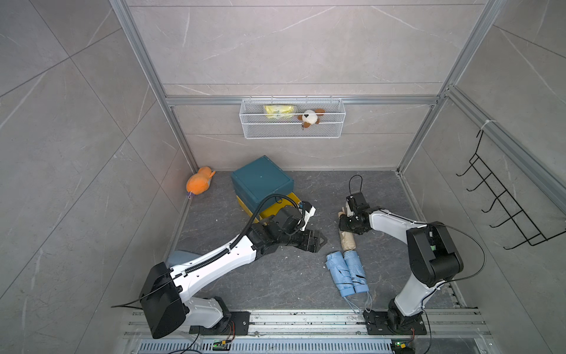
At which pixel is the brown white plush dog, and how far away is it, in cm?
(308, 117), 87.0 cm
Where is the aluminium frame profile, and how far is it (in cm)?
(496, 130), 67.9 cm
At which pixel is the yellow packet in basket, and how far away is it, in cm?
(278, 112), 85.3 cm
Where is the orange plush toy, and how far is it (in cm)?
(197, 184), 107.6 cm
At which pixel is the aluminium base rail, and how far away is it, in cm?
(337, 332), 74.6 cm
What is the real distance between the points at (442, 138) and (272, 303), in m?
1.003
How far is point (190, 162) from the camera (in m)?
1.187
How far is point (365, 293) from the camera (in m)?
0.811
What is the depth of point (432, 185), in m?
1.029
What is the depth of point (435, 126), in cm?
100.8
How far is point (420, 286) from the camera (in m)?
0.529
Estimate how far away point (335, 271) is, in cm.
84.1
